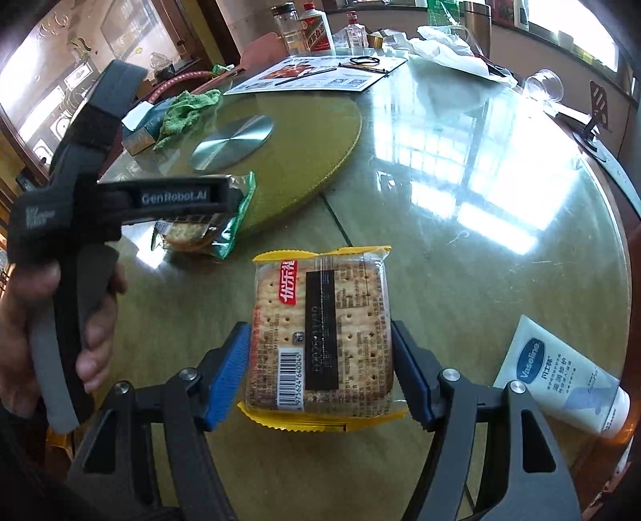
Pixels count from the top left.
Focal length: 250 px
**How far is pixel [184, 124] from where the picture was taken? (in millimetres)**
Somewhere near 338 millimetres.

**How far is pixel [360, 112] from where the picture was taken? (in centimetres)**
Estimated at 24.4 centimetres.

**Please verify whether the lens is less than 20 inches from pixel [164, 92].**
Nope.

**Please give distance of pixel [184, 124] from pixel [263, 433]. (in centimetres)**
Estimated: 46.2 centimetres.

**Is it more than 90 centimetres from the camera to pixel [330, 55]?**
Nope.

